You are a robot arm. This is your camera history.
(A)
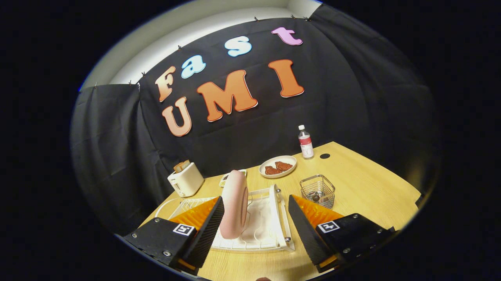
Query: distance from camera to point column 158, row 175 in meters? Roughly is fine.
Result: about 0.85 meters
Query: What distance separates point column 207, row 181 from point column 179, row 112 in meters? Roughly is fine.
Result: about 0.61 meters
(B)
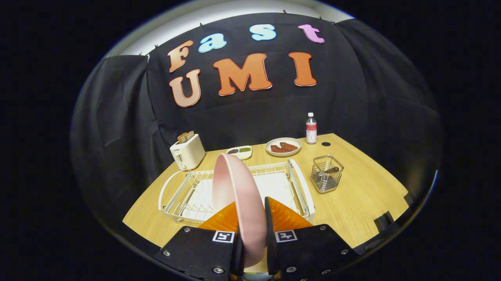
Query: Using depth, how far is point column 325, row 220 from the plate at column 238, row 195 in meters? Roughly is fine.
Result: about 0.27 meters
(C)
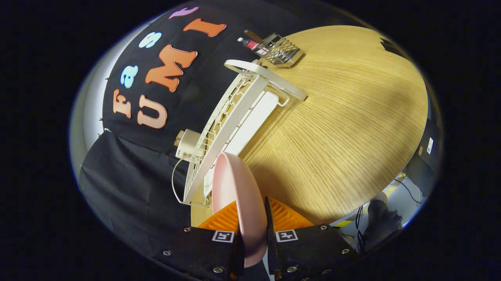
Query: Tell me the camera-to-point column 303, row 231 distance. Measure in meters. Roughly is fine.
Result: about 0.06 meters
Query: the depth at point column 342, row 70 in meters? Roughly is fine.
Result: about 0.12 meters
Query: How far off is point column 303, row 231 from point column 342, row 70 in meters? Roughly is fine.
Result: about 0.22 meters
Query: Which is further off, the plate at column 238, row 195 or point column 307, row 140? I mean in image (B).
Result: point column 307, row 140
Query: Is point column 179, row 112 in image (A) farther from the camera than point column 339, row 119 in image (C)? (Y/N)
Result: Y
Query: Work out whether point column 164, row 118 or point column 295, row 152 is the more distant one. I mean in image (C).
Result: point column 164, row 118
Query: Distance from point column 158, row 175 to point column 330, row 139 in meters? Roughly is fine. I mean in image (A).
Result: about 1.37 meters
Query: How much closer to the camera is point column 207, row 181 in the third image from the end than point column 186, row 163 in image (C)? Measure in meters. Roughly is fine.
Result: 0.27 meters
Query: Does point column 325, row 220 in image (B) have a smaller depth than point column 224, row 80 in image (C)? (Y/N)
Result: Y
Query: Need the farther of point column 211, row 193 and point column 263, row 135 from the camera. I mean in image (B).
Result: point column 263, row 135
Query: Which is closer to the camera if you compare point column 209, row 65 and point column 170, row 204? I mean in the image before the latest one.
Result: point column 170, row 204
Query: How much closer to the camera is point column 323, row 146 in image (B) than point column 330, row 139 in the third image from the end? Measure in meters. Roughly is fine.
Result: 0.11 meters
